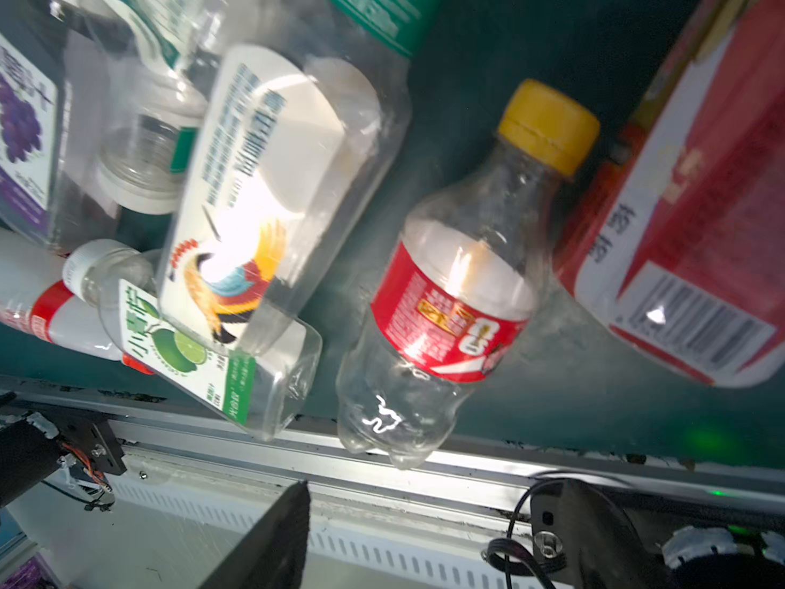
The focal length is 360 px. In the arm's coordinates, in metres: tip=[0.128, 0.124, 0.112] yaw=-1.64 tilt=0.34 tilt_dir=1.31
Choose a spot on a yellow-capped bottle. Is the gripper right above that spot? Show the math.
Yellow-capped bottle: at (446, 311)
Spot straight below the gripper: (467, 385)
Offset right in the picture ≈ -0.007 m
Offset up in the picture ≈ 0.031 m
Picture right, in the arm's axes = (cos(yaw), sin(yaw)) = (cos(-1.64), sin(-1.64)) = (-0.069, -0.998)
Picture up, in the arm's axes = (-sin(yaw), cos(yaw)) = (0.998, -0.069)
Move = offset right × picture right + offset up × picture up = -0.007 × (-0.069, -0.998) + 0.031 × (0.998, -0.069) = (0.031, 0.005) m
New position = tip + move = (0.128, 0.124) + (0.031, 0.005) = (0.159, 0.129) m
Length of the move = √(0.031² + 0.005²) = 0.031 m
Lined up (within 0.02 m)? 0.031 ≥ 0.02, so no
